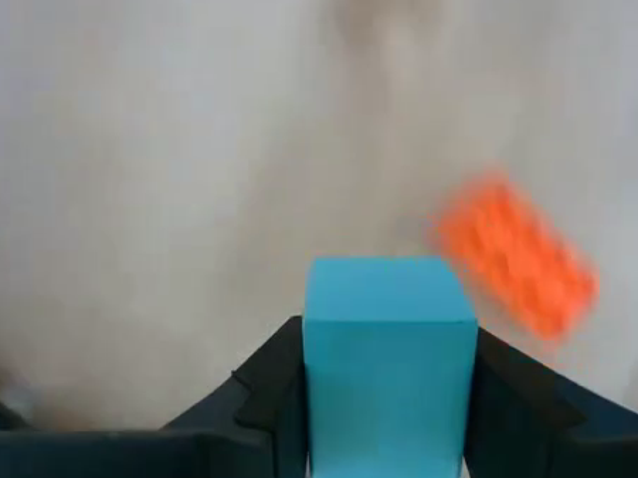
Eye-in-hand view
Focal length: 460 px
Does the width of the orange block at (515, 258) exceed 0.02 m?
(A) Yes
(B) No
A
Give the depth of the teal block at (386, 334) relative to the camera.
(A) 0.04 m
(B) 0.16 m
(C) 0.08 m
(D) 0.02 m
C
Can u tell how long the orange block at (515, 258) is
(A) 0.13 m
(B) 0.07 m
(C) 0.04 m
B
